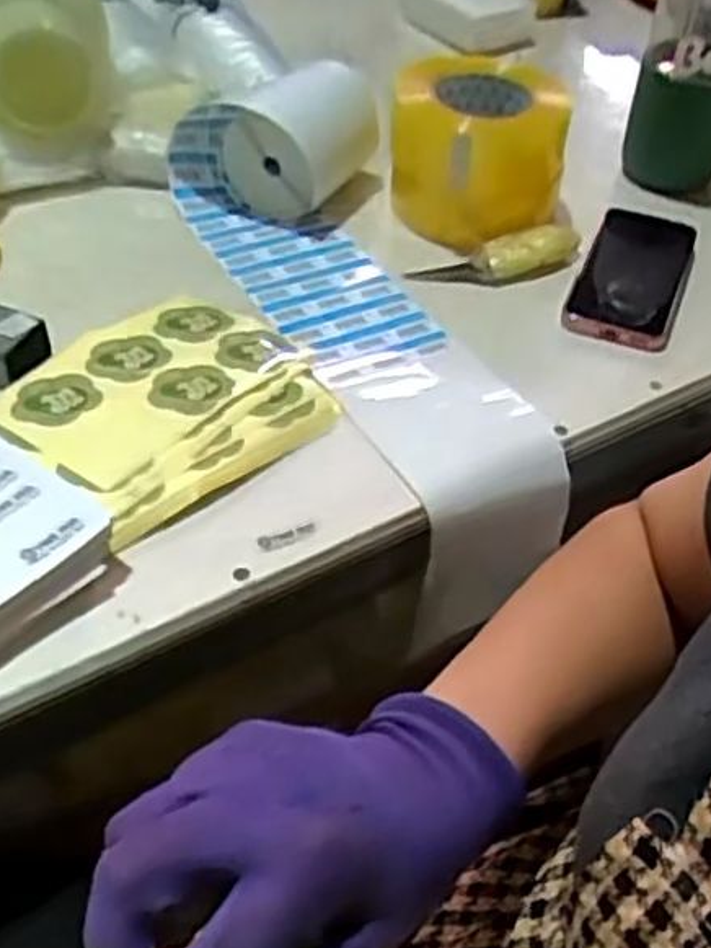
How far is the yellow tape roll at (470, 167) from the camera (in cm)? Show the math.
Edge pixels: (468, 55), (468, 256)
True size ≈ 16.1 cm
Size in the image = 256 - 55 = 201 px
Focal length ≈ 980 px
Distance = focal length · true size / size in the image = 980 · 16.1 / 201 = 78.5 cm
